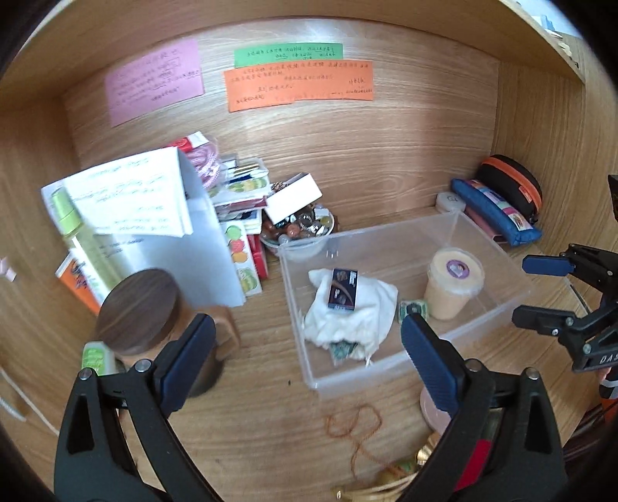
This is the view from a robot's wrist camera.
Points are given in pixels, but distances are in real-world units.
pixel (124, 308) / pixel (408, 74) distance - 18.4 inches
nearest to cam (pixel (141, 255)|pixel (175, 148)) - Pixel (175, 148)
depth order pixel (296, 327) vs pixel (408, 74) - farther - Pixel (408, 74)
nearest pick (pixel (124, 308), pixel (297, 77)) - Pixel (124, 308)
pixel (121, 189) camera range - 5.7 inches
pixel (297, 77) to pixel (141, 255) dist - 11.7 inches
